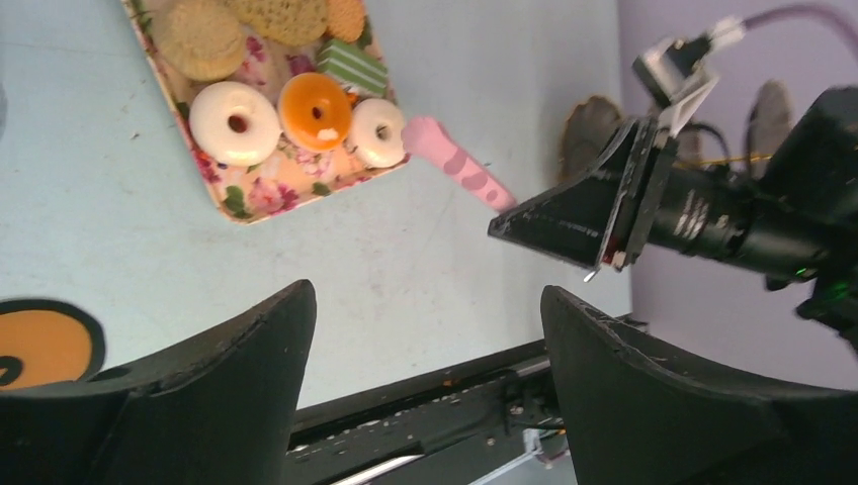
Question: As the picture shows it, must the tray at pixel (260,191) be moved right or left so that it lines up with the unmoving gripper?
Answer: right

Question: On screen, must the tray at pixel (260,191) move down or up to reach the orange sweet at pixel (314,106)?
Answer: up

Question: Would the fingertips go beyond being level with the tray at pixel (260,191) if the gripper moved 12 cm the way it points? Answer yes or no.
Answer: no

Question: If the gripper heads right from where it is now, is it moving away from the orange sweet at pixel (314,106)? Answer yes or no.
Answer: yes

